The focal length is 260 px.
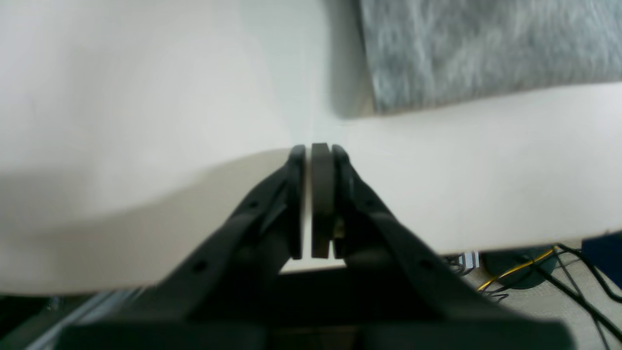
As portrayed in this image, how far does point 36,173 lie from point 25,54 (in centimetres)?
6.2

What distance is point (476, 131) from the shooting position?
0.372 feet

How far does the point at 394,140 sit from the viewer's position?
0.119 metres

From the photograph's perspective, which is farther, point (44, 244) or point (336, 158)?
point (44, 244)

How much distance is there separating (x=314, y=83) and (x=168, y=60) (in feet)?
0.230

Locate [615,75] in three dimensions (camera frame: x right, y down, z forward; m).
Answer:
(0.115, -0.039, 0.098)

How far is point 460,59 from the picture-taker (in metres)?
0.105

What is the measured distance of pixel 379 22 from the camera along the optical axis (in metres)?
0.105

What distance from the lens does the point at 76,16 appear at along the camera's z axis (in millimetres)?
122

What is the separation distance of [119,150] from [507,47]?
184mm

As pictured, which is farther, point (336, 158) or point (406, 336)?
point (336, 158)

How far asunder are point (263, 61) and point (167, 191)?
0.083m

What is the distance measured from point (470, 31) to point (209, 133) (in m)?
0.121

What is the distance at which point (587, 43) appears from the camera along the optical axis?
0.318 ft

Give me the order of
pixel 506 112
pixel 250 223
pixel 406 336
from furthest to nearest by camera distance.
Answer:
pixel 506 112 → pixel 250 223 → pixel 406 336

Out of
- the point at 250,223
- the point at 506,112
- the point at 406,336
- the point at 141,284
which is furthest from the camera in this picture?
the point at 141,284

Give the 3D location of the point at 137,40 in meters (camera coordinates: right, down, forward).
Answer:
(-0.083, -0.065, 0.122)

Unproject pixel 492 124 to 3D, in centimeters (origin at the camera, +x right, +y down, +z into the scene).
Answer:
(7.5, -2.3, 11.2)

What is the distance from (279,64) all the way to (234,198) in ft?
0.224

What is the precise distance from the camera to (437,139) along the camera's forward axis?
0.116m

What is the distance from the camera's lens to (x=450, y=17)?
102 mm

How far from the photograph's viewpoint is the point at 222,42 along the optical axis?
0.388ft
